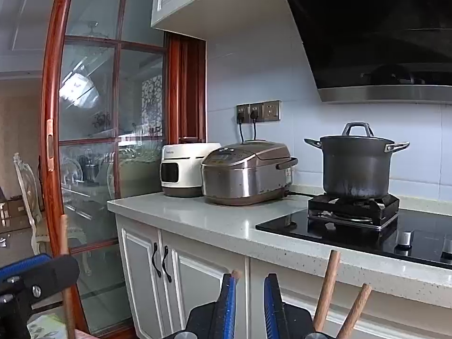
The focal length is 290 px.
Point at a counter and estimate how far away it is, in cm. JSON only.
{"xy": [226, 226], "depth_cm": 75.0}
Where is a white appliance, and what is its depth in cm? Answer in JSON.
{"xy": [182, 169], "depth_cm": 114.7}
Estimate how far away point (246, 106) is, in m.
1.33
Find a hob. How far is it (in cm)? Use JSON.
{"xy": [425, 240], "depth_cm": 56.0}
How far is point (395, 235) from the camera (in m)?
0.61
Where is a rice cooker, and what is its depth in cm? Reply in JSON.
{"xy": [248, 174], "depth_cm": 96.2}
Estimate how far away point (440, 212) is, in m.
0.83
